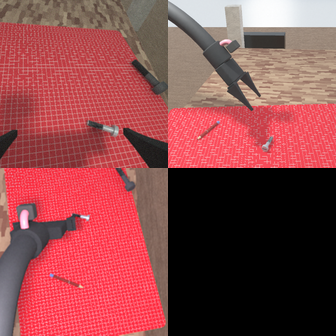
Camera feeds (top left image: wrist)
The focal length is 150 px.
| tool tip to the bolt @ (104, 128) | 115 millimetres |
